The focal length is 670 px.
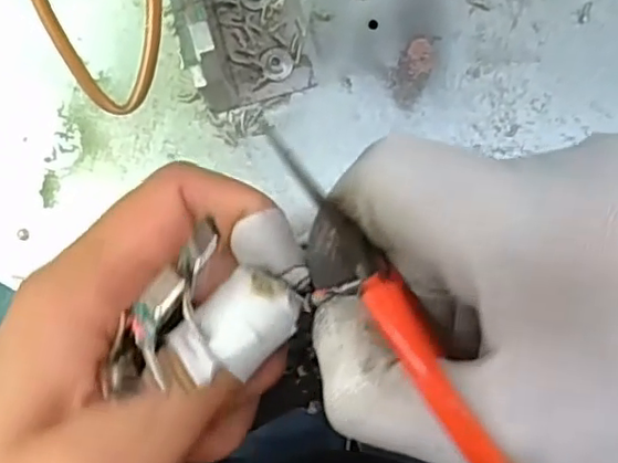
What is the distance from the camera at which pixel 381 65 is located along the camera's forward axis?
0.256m

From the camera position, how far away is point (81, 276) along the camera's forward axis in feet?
0.504

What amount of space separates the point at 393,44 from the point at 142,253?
5.55 inches

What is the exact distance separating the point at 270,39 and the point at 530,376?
169mm

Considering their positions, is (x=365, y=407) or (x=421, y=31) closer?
(x=365, y=407)

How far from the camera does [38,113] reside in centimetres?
25.9

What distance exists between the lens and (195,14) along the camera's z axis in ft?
0.704

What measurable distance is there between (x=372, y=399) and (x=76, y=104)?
17.6 centimetres

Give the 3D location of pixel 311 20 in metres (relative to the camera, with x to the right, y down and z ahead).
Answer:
(0.001, -0.079, 0.257)

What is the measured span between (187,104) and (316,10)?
60mm

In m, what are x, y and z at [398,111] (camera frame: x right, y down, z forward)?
(0.034, -0.045, 0.255)

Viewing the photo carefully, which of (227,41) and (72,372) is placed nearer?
(72,372)

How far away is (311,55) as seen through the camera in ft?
0.840

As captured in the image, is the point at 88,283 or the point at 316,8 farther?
the point at 316,8

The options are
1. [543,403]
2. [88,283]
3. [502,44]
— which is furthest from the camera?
[502,44]

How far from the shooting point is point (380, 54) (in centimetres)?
25.6

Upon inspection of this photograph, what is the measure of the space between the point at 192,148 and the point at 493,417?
0.535 feet

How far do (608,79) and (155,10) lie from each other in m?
0.170

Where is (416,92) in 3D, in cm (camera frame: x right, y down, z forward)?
(4.1, -5.2, 25.5)

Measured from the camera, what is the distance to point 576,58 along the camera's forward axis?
253 millimetres

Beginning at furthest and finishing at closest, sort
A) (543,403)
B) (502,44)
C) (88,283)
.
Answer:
(502,44)
(88,283)
(543,403)

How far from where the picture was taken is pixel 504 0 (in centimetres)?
25.5

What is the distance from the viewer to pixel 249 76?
25.5 centimetres
